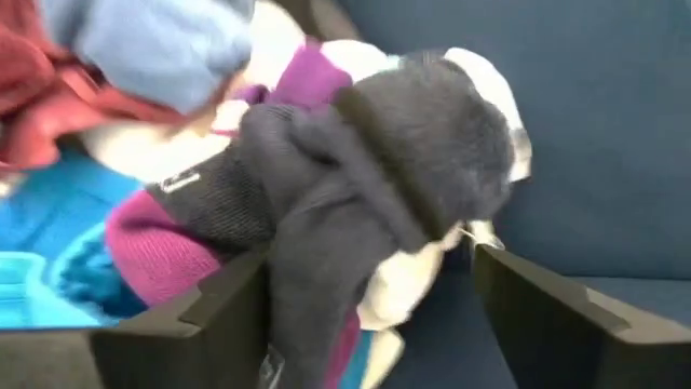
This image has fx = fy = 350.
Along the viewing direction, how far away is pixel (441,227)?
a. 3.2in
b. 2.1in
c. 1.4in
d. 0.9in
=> a
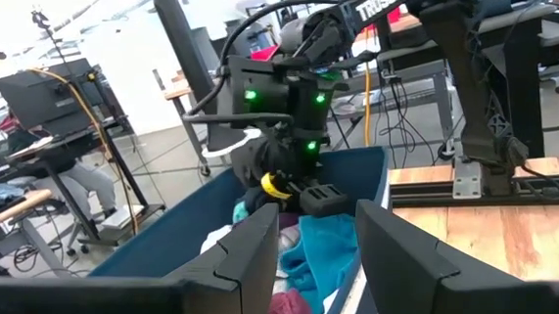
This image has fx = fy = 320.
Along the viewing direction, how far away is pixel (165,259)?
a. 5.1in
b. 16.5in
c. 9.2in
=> b
